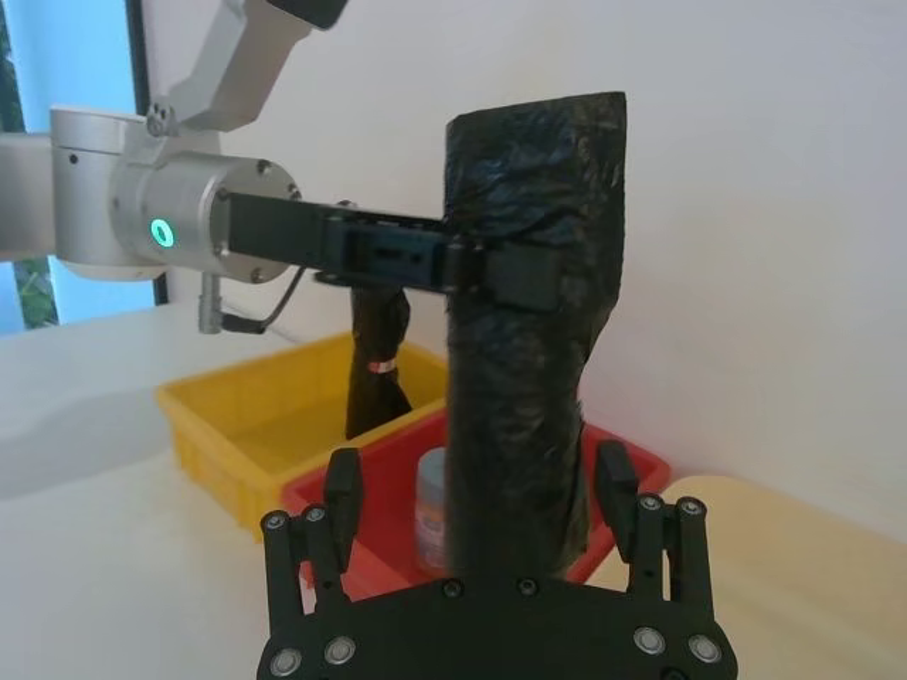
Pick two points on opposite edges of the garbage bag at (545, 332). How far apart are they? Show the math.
Physical span ≈ 4.5 cm
Endpoints: (450, 331), (598, 334)
Span in pixels = sqrt((598 - 450)^2 + (334 - 331)^2) = 148 px
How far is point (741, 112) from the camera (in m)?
0.349
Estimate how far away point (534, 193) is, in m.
0.155
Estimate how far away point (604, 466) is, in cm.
16.7
